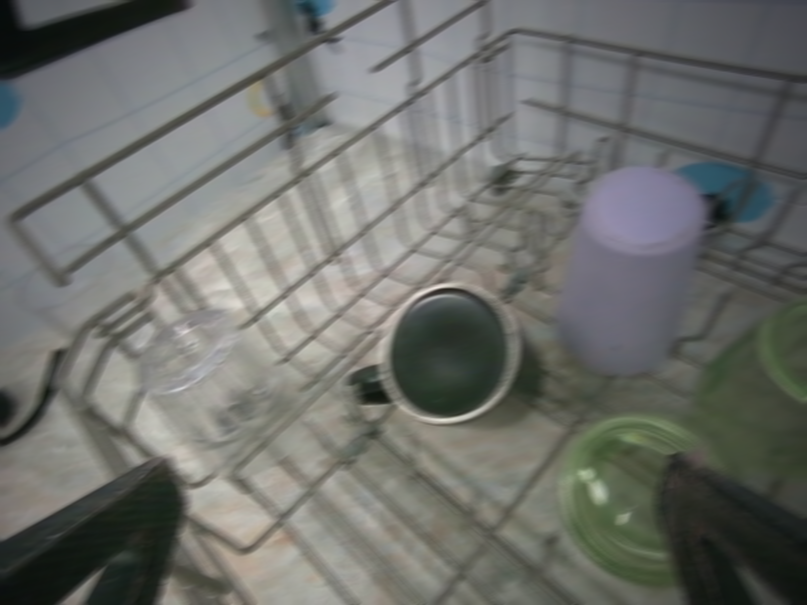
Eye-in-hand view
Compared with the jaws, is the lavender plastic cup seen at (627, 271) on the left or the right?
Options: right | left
right
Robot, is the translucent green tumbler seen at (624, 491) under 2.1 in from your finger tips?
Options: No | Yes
No
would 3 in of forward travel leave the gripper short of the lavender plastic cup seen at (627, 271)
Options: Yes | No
Yes
